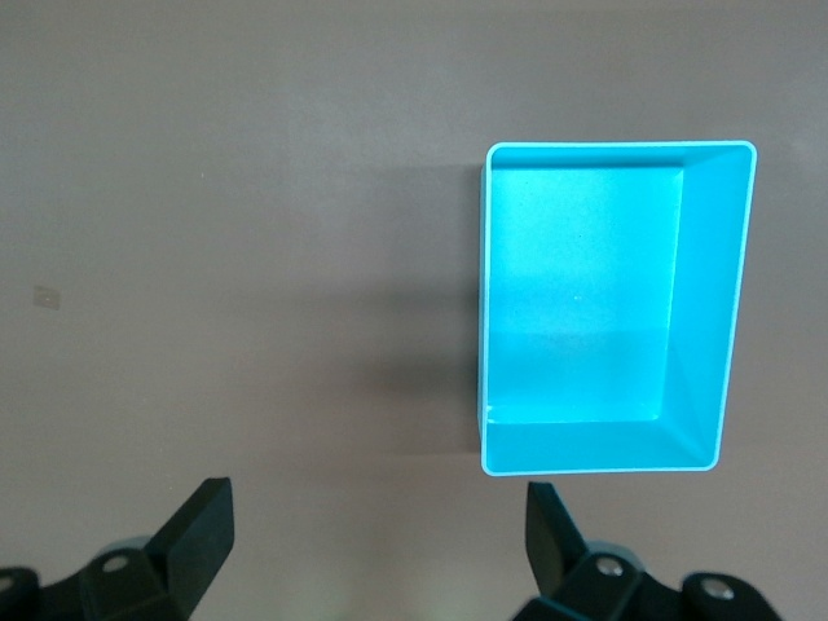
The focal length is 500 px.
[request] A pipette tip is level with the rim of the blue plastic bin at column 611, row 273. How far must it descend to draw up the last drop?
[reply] Roughly 9.7 cm.
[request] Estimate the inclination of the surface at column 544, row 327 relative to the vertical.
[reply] Roughly 89°.
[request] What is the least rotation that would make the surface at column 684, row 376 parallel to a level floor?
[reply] Roughly 86°.
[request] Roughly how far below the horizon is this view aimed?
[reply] Roughly 79°.
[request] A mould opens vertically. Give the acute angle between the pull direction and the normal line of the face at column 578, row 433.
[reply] Roughly 87°.
